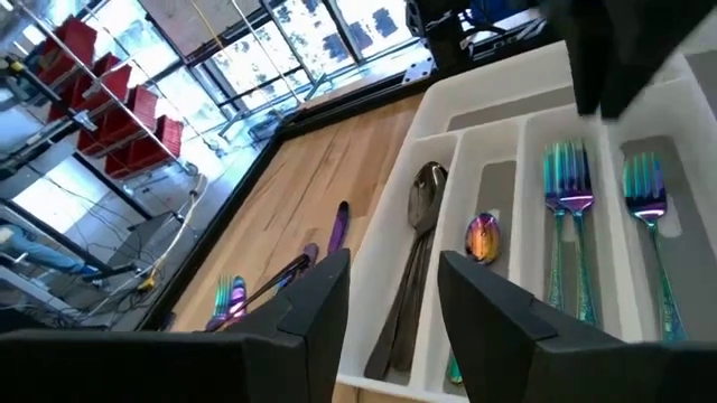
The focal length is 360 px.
Can you tell how far the rainbow spoon at <482, 237> is from the camera? Roughly is fine.
29 cm
Distance of the spot at pixel <6, 190> from the lens? Roughly is fine.
201 cm
Pick the nearer of the spot at pixel <504, 186> and the spot at pixel <671, 363>.
The spot at pixel <671, 363>
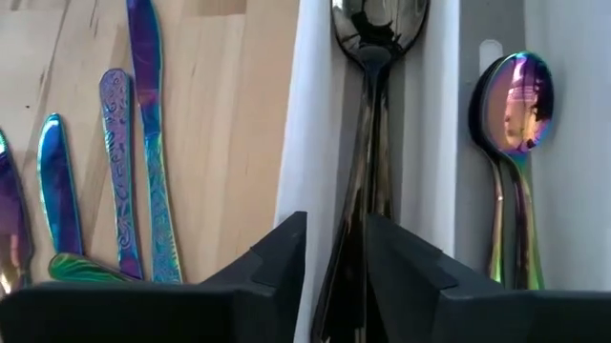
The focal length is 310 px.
Can you tell how far the spot at pixel <384, 109> is from the camera? Roughly is fine.
15 cm
Distance of the rainbow spoon at <516, 95> from the lens? Roughly is fine.
14 cm
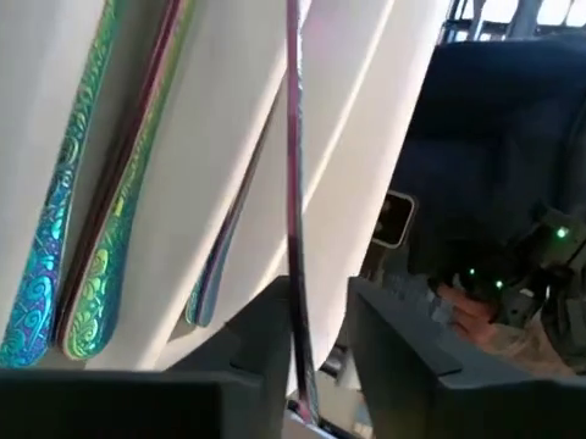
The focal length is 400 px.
Can you tell how far the spot at pixel <101, 294> is from the camera? Roughly is fine.
11 cm
Distance of the spot at pixel <264, 416> from the lens? Roughly is fine.
6 cm
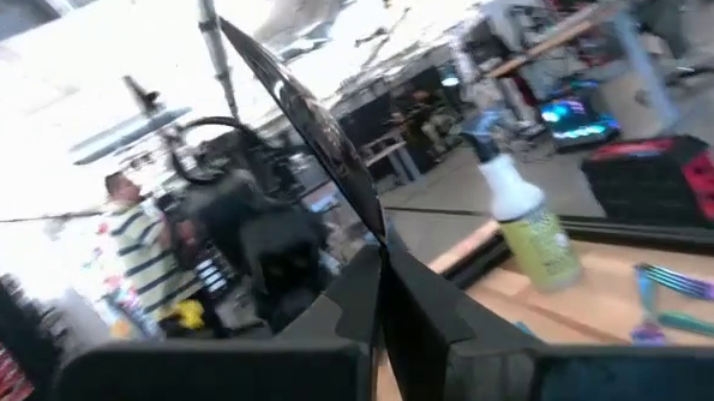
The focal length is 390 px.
Can you tell how far the spot at pixel <324, 42> is from the camera? Roughly is fine.
491 cm
Distance of the spot at pixel <634, 48> from the lens? Roughly is fine.
272 cm
